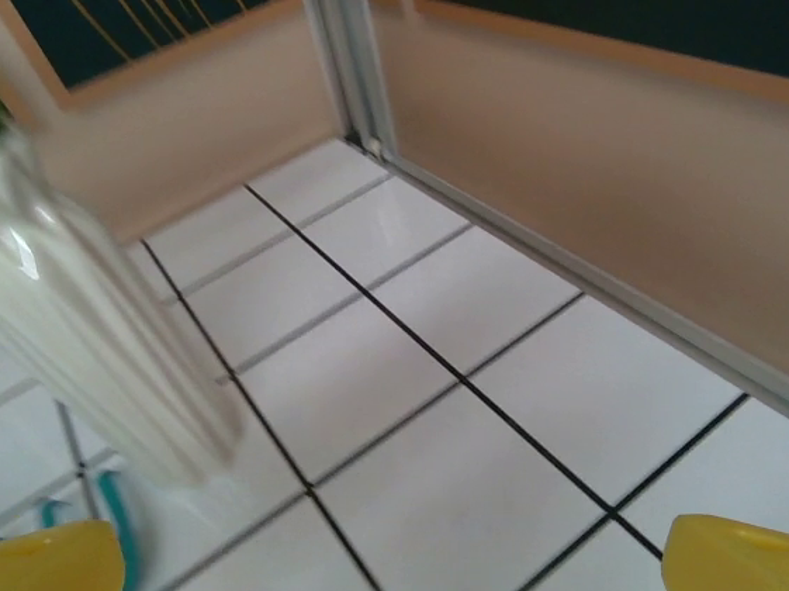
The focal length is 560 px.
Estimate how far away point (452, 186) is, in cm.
47.2
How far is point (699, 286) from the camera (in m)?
0.32
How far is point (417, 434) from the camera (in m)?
0.29
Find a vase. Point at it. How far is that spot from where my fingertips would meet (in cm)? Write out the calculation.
Where the fingertips would meet: at (391, 548), depth ≈ 9.3 cm
Vase: at (31, 266), depth ≈ 18.6 cm
Forward = object depth - fingertip depth = 18.6 - 9.3 = 9.3 cm
Right of the fingertips ≈ -11.9 cm
Down from the fingertips ≈ -6.0 cm
Total distance = √(forward² + right² + down²) = √(9.3² + (-11.9)² + (-6.0)²) = 16.3 cm
